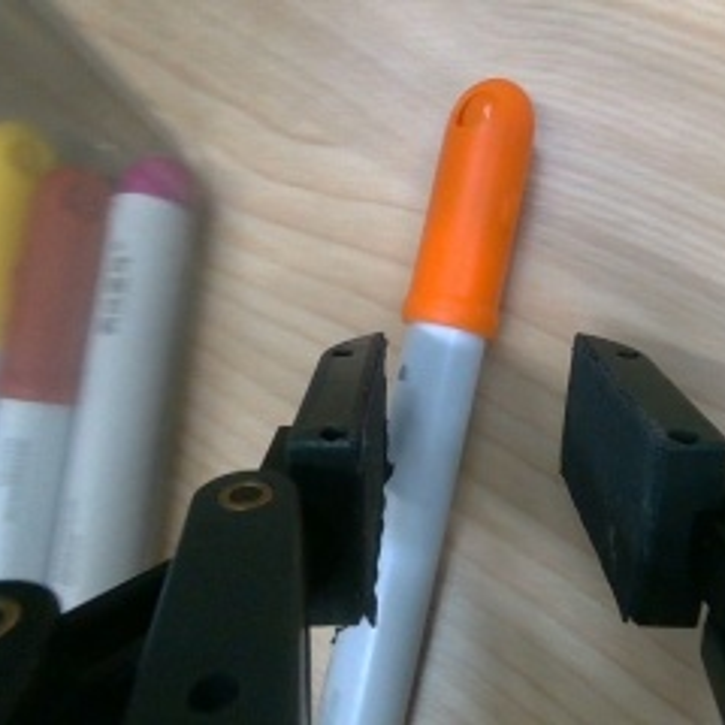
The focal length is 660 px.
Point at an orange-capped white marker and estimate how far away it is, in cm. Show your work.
Position in the image: (472, 209)
Opposite edges: (395, 397), (469, 413)
Size in pixels = sqrt((469 - 395)^2 + (413 - 397)^2) = 76 px
Real size: about 1.3 cm
Depth = focal length * real size / size in pixels = 660 * 1.3 / 76 = 11.3 cm
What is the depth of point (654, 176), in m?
0.124
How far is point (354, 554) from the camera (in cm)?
7.6
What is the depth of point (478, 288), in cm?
11.6
